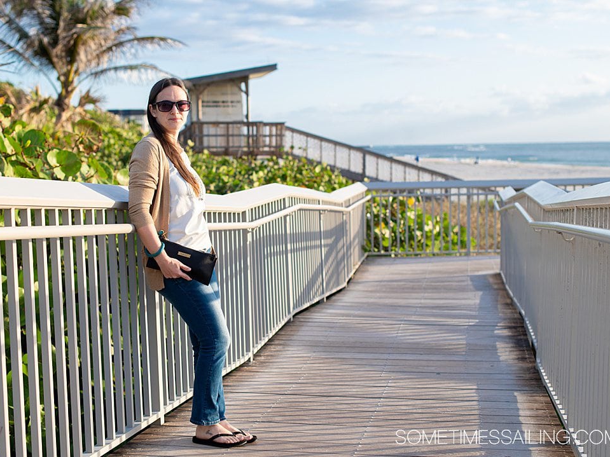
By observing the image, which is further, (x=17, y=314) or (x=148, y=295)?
(x=148, y=295)

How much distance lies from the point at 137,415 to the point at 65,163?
5.10 ft

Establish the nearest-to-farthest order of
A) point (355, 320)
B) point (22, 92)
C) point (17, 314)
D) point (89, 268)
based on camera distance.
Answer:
point (17, 314) < point (89, 268) < point (355, 320) < point (22, 92)

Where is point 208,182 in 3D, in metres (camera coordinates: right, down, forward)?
(-1.33, -0.63, 10.80)

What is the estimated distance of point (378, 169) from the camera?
1055 inches

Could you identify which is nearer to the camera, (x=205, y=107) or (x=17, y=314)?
(x=17, y=314)

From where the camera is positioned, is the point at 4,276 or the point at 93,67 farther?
the point at 93,67

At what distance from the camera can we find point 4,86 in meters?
16.5

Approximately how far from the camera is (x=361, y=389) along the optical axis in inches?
191

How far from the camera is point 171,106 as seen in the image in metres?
3.62

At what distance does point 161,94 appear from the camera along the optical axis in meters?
3.64

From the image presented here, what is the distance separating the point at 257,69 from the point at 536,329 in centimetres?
2385

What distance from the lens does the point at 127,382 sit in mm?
3694

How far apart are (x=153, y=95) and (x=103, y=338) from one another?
1.14 meters

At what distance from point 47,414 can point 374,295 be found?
5799 millimetres

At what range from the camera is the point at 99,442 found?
3.48 meters

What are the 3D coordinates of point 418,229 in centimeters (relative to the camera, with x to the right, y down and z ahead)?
(187, 2, 1291)

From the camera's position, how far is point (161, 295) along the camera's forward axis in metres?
4.08

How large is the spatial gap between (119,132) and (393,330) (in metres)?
12.4

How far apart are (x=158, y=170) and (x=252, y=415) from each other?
163cm

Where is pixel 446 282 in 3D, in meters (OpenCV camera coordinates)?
(1.70, 0.65, 9.47)

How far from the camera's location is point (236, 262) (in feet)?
17.0

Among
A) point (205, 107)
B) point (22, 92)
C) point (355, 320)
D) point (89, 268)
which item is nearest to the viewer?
point (89, 268)
